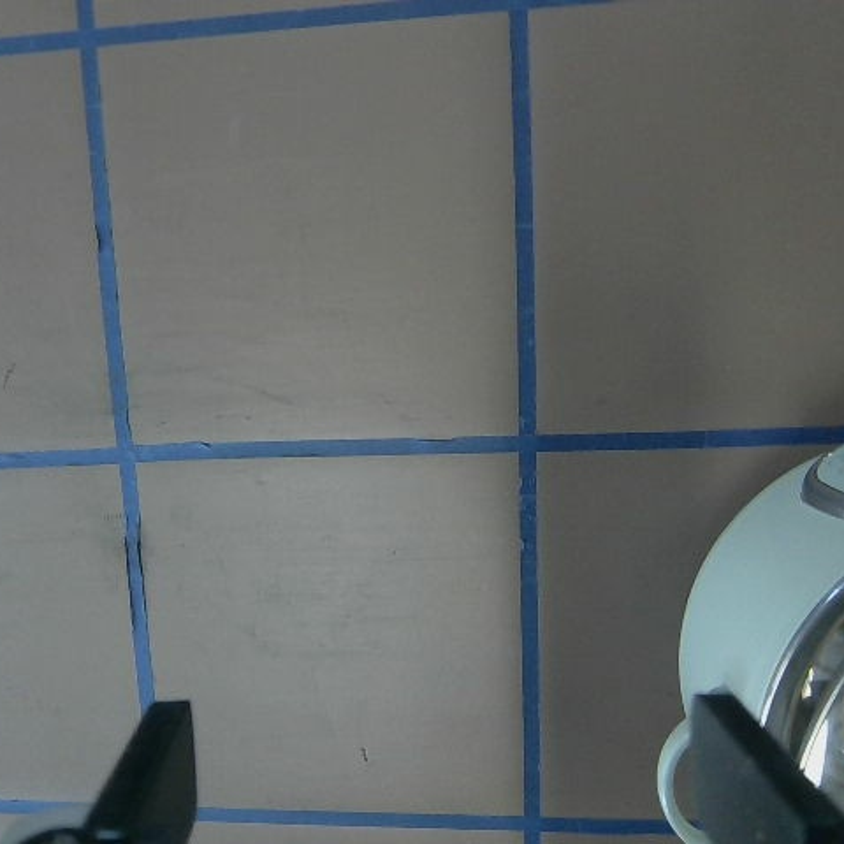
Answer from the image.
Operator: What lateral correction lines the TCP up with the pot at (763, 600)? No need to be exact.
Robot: 6 in right
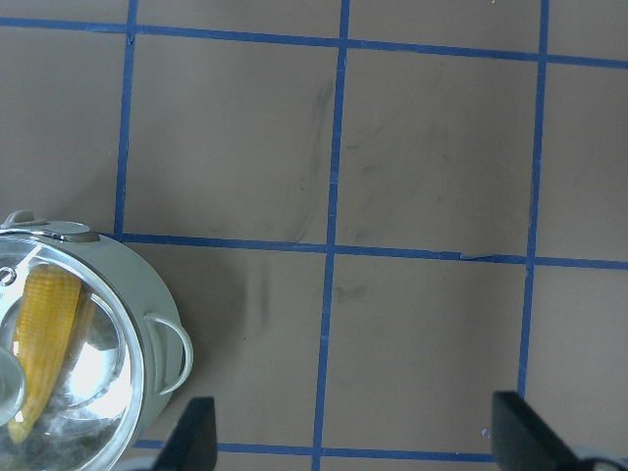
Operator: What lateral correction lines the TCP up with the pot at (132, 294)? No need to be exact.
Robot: 7 in left
